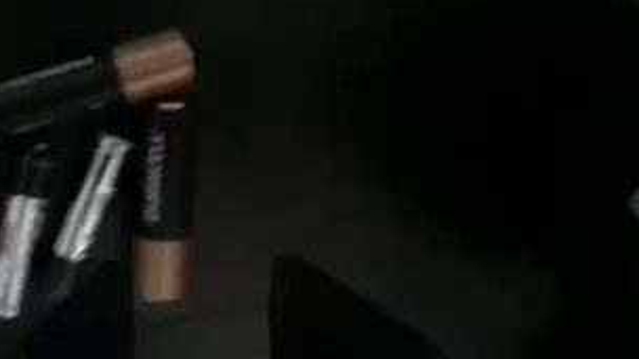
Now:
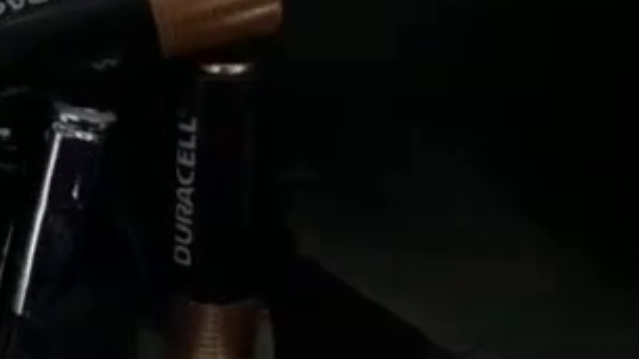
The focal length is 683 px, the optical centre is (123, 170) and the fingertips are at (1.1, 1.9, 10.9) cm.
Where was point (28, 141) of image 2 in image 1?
[59, 150]
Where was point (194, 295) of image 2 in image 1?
[145, 237]
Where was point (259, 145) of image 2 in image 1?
[183, 146]
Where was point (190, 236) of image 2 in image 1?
[157, 202]
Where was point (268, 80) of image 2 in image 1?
[187, 110]
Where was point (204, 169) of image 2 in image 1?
[165, 162]
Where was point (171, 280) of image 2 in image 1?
[132, 225]
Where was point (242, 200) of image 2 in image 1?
[173, 178]
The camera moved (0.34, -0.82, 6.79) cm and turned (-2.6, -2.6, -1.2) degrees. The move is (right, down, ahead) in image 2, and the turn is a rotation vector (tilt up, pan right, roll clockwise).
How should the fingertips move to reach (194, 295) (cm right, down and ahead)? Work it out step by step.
Match in image 1: (145, 237)
Lens distortion: small
With the camera's turn undone = (145, 237) rotated by (2.6, 2.6, 1.2) degrees = (175, 207)
Parallax in y = 207 - 295 = -88 px
Pixels from centre = 207 - 170 = 37 px
Depth = (focal length × move down - pixels from centre × move ahead) / parallax = (683 × (-0.82) - 37 × 6.79) / (-88) = (-560.06 - 251.23) / (-88) = -811.29 / (-88) = 9.2 cm
Right of the camera = (x - centre x) × depth / focal length = (194 - 123) × 9.2 / 683 = 1.0 cm
Down from the camera = (y - centre y) × depth / focal length = (295 - 170) × 9.2 / 683 = 1.7 cm
From the fingertips = (right, down, depth) - fingertips = (1.0, 1.7, 9.2) - (1.1, 1.9, 10.9) = (-0.1, -0.2, -1.7) cm
Is that point where the fingertips would close? yes
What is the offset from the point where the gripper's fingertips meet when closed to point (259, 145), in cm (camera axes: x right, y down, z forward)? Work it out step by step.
Match in image 1: (183, 146)
Lens distortion: small
With the camera's turn undone = (183, 146) rotated by (2.6, 2.6, 1.2) degrees = (215, 116)
Parallax in x = 215 - 259 = -44 px
Pixels from centre = 215 - 123 = 92 px
Depth = (focal length × move right - pixels from centre × move ahead) / parallax = (683 × 0.34 - 92 × 6.79) / (-44) = (232.22 - 624.68) / (-44) = -392.46 / (-44) = 8.9 cm
Right of the camera = (x - centre x) × depth / focal length = (259 - 123) × 8.9 / 683 = 1.8 cm
Down from the camera = (y - centre y) × depth / focal length = (145 - 170) × 8.9 / 683 = -0.3 cm
From the fingertips = (right, down, depth) - fingertips = (1.8, -0.3, 8.9) - (1.1, 1.9, 10.9) = (0.7, -2.2, -2.0) cm
Is that point where the fingertips would close? no
